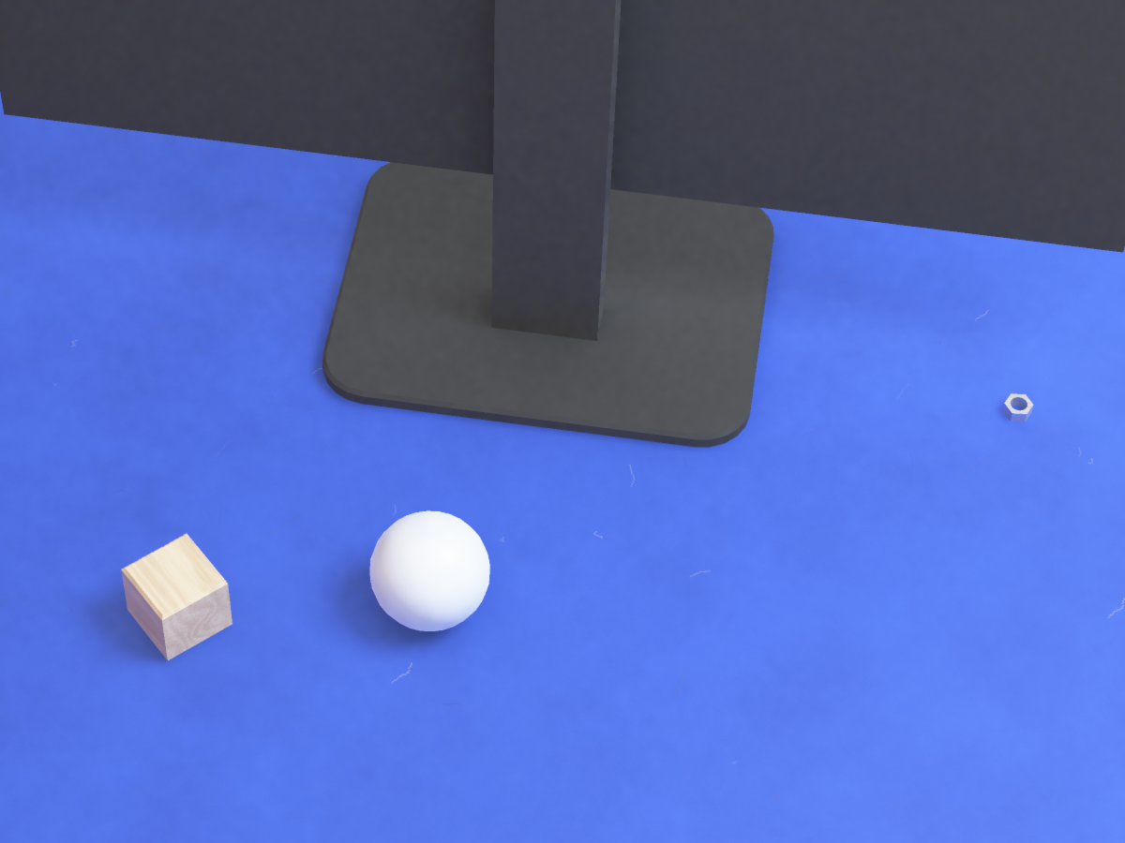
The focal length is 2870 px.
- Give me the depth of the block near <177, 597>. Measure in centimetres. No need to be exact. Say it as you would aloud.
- One hundred thirty-three centimetres
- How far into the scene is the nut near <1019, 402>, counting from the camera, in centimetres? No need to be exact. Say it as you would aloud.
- One hundred forty-six centimetres
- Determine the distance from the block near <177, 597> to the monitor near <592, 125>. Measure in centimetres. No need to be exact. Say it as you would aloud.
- Twenty-nine centimetres
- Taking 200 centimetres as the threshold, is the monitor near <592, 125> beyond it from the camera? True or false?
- False
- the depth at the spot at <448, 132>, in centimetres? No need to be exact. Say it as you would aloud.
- One hundred forty-one centimetres
